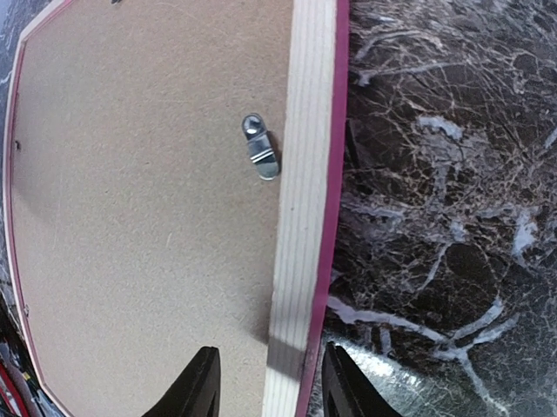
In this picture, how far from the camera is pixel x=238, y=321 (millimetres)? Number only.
113
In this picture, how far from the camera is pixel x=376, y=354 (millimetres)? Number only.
100
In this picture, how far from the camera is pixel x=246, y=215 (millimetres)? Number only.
106
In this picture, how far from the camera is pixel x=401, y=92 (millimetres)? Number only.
88
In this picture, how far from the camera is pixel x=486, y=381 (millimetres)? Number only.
80
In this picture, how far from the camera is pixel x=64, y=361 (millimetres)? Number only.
211
